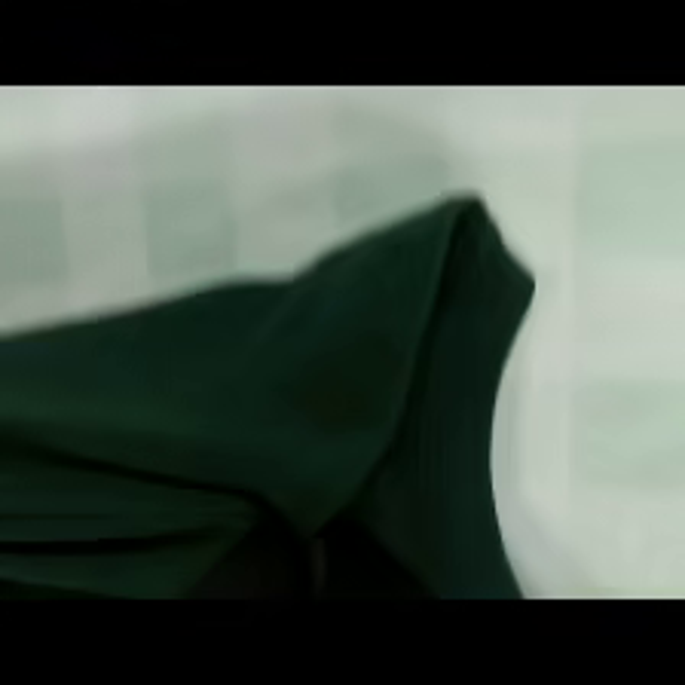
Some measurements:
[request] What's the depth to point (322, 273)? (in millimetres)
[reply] about 261 mm
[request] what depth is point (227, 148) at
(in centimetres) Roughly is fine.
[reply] about 27 cm
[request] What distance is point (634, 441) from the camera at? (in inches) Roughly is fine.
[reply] about 10 in
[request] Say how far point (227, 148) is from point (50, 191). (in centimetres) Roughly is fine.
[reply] about 8 cm
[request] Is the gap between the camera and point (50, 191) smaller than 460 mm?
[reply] yes
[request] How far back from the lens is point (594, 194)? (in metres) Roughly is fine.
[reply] about 0.23 m
